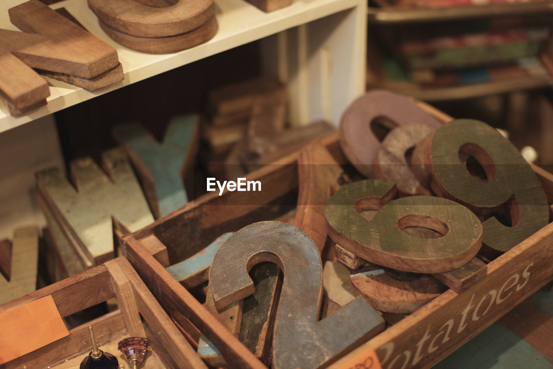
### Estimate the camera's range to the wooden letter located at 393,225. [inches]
Depth: 29.1 in.

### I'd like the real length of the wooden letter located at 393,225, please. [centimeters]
It measures roughly 15.5 cm.

